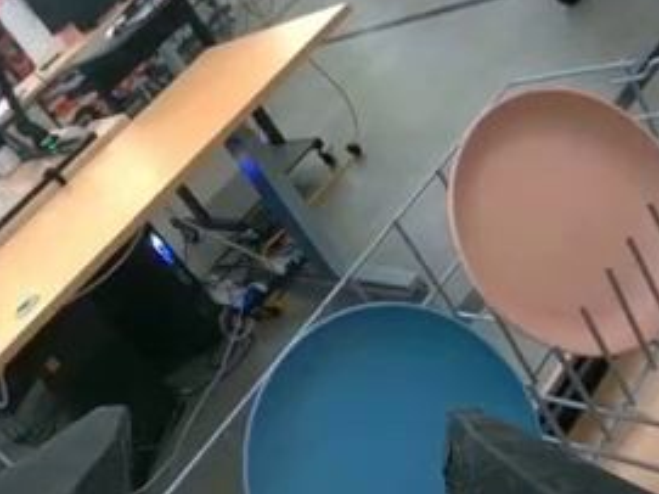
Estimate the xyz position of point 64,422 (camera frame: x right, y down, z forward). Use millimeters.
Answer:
(-752, 496, 2130)

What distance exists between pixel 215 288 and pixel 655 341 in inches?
96.35

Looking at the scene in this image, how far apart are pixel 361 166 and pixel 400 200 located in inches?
15.74

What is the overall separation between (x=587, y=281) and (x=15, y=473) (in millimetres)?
541

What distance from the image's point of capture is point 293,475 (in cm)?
46.0

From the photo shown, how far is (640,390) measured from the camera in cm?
58.3

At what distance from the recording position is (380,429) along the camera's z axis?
19.41 inches

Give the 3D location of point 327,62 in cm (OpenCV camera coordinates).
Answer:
(-3.1, -97.8, 431.8)

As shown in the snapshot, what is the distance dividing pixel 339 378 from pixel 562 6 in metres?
3.10

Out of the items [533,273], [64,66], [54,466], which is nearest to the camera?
[54,466]

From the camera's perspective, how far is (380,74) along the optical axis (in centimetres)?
376.2

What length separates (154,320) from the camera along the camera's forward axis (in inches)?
101.96

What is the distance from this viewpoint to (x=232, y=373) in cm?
250.8

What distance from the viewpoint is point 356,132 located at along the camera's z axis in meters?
3.44

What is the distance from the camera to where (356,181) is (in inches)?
121.76

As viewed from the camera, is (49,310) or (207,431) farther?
(207,431)

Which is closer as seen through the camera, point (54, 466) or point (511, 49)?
point (54, 466)

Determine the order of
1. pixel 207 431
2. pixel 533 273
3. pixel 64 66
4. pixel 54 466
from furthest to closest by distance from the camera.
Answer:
pixel 64 66 > pixel 207 431 > pixel 533 273 > pixel 54 466

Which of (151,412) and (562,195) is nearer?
(562,195)

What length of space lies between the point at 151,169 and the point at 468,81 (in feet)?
5.41

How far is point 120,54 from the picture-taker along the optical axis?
2.87 m

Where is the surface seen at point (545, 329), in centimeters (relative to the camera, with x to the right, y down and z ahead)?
(14.1, 5.6, 54.6)

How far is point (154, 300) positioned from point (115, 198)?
28.01 inches
